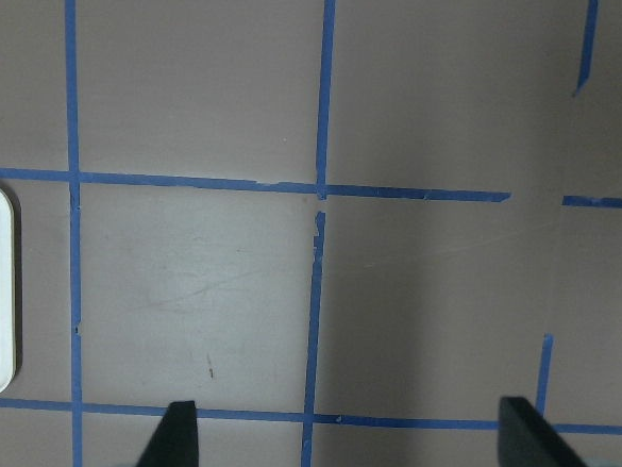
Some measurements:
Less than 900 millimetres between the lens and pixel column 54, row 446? yep
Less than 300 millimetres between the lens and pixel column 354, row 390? nope
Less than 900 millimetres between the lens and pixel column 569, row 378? yep
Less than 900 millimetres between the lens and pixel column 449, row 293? yep
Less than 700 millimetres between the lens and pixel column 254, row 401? yep
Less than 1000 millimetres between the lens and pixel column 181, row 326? yep
